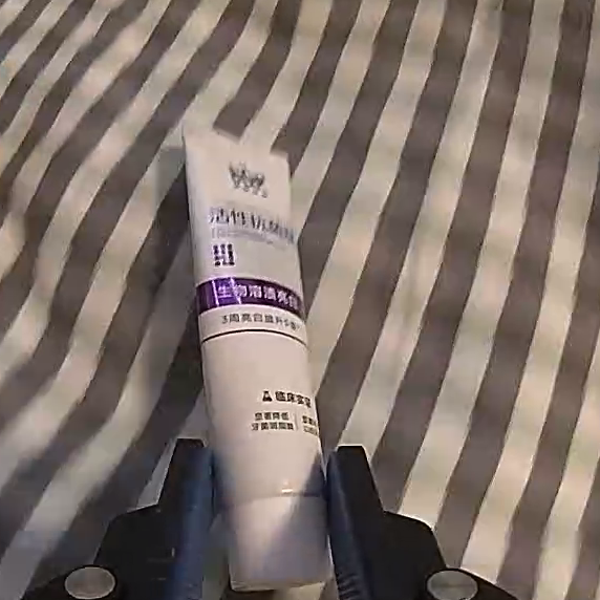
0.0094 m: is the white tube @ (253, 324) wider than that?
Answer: Yes
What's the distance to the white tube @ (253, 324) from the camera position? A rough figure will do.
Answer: I'd estimate 13 cm.
